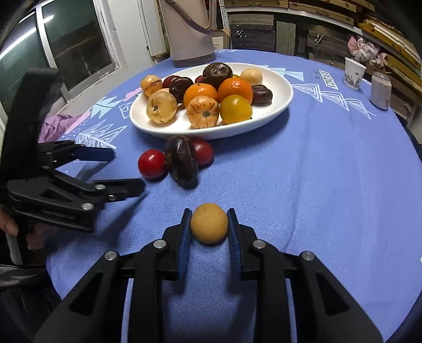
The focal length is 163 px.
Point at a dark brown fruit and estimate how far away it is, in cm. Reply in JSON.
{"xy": [182, 159], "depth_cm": 13.4}
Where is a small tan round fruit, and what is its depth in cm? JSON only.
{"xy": [209, 224], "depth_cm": 10.2}
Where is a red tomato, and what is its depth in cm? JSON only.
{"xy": [152, 163], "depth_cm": 15.0}
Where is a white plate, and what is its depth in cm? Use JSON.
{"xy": [282, 105], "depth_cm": 15.7}
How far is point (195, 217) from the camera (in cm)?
10.8
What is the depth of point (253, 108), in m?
0.21
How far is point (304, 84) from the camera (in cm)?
27.8
